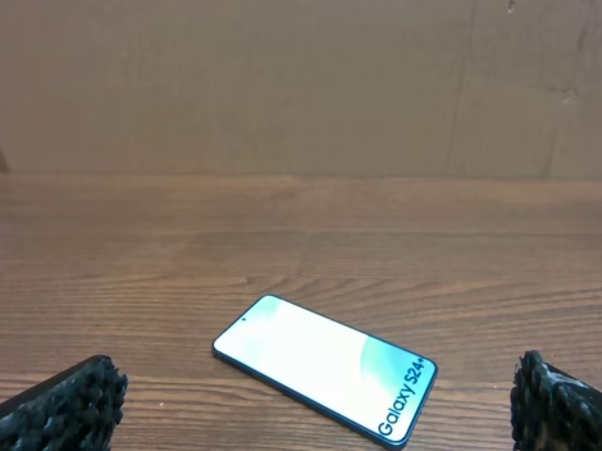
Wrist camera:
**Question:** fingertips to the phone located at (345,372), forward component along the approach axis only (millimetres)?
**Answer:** The phone located at (345,372): 151 mm.

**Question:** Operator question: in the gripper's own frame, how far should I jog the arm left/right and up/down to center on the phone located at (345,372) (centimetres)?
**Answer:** Shift 1.6 cm to the right and 14.8 cm down.

